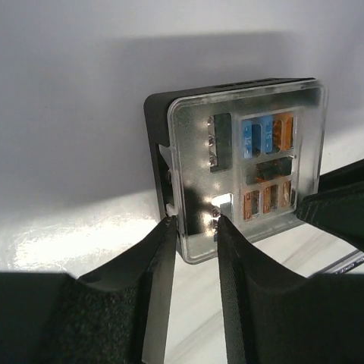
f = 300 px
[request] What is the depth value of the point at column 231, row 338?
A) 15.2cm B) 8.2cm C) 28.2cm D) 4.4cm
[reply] B
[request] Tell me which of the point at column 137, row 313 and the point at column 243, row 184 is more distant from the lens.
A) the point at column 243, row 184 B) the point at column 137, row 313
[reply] A
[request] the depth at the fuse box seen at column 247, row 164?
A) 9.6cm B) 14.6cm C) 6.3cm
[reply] B
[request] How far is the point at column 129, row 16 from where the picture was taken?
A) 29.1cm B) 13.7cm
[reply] B
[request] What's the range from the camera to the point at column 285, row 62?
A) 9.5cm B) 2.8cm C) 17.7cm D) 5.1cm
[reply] C
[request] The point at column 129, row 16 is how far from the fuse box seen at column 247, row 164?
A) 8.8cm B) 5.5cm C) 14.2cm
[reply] A
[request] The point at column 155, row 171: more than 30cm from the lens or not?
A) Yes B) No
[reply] B
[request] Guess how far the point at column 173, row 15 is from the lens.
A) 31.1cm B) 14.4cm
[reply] B
